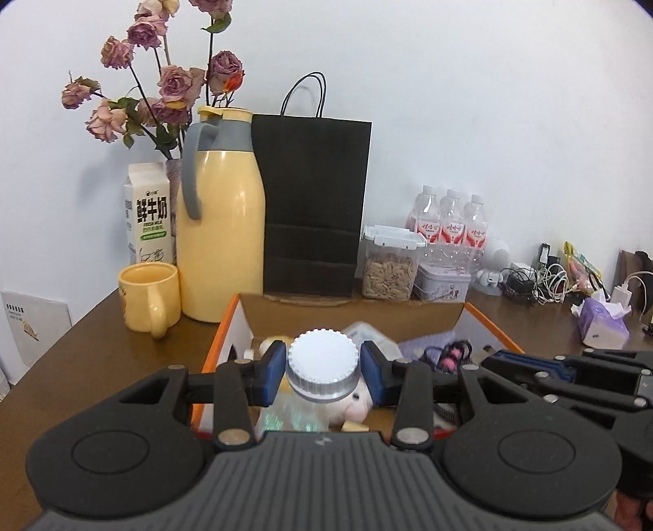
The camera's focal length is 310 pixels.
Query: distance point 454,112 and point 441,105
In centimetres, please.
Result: Around 3.7 centimetres, point to point.
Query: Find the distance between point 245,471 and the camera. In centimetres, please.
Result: About 4.8 centimetres from the camera.
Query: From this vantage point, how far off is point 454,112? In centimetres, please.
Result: Looks like 59.7 centimetres.
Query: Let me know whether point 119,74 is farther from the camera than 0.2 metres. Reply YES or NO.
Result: YES
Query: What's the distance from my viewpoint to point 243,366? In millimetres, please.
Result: I'd estimate 104 millimetres.
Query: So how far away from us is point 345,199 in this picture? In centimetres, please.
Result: Estimated at 53.8 centimetres.
